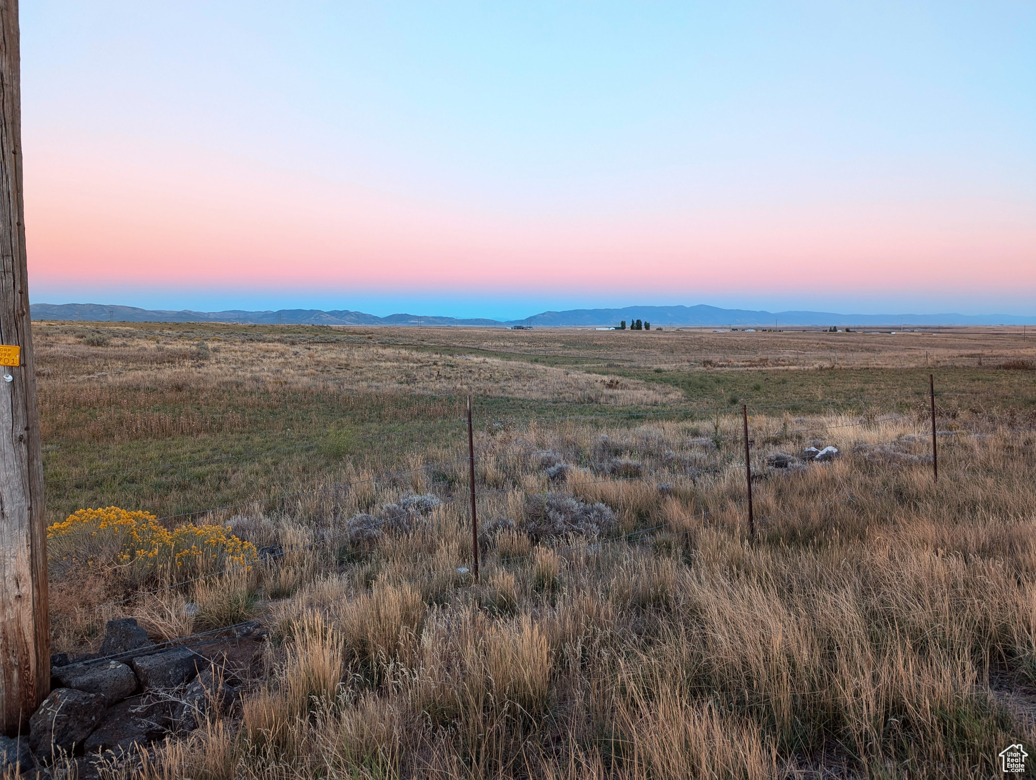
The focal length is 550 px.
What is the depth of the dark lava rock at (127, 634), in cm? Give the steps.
Edge pixels: (99, 650), (149, 638)
Real size ≈ 37.3 cm
Apparent size = √((149 - 99)² + (650 - 638)²) = 51 px
Distance from the camera = focal length · real size / apparent size = 550 · 37.3 / 51 = 402.3 cm
